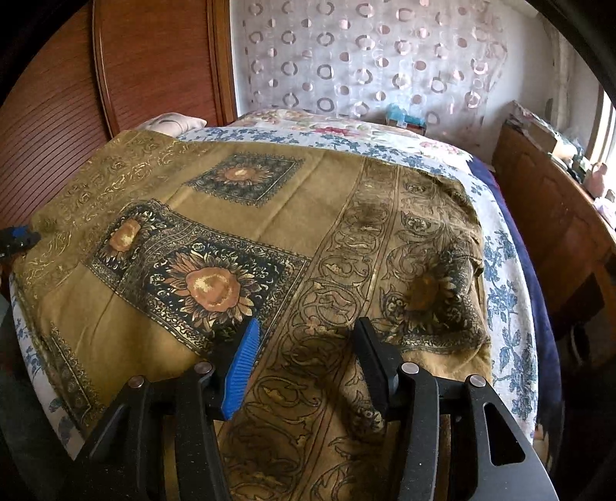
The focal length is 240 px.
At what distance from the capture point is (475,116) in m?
1.234

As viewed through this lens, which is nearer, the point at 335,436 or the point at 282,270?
the point at 335,436

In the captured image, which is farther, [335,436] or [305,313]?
[305,313]

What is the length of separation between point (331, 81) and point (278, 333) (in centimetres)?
200.7

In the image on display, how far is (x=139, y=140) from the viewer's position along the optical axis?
0.824ft

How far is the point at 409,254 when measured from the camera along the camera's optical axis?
0.421ft

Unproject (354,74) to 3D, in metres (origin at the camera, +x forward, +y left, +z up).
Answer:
(1.386, -0.356, 1.433)

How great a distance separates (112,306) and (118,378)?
0.043 metres

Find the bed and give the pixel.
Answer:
(512, 308)

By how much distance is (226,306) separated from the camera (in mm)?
107

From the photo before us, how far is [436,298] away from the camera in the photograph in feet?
0.345

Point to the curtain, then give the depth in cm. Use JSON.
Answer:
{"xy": [366, 62], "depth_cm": 127.9}

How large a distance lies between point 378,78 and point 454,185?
5.956 ft

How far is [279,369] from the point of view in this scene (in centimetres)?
9.0

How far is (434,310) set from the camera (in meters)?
0.103

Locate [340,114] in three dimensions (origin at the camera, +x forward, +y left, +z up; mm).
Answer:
(1662, -269, 1204)

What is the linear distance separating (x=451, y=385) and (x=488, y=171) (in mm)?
1278

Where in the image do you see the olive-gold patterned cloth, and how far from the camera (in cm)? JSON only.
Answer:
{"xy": [308, 216], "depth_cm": 15.5}

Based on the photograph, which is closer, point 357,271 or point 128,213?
point 357,271

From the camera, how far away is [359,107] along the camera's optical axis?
1.580 metres
